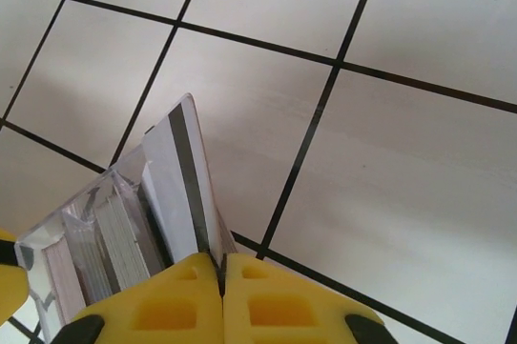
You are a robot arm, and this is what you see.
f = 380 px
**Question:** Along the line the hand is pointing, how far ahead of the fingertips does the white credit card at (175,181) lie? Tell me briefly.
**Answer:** Approximately 2.8 centimetres.

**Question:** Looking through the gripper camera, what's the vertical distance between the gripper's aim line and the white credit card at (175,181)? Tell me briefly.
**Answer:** A correction of 1.0 centimetres up.

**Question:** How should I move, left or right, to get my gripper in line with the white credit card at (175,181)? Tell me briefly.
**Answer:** The white credit card at (175,181)? left.

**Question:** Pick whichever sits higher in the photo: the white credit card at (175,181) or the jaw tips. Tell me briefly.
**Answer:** In the photo, the white credit card at (175,181) appears higher than the jaw tips.

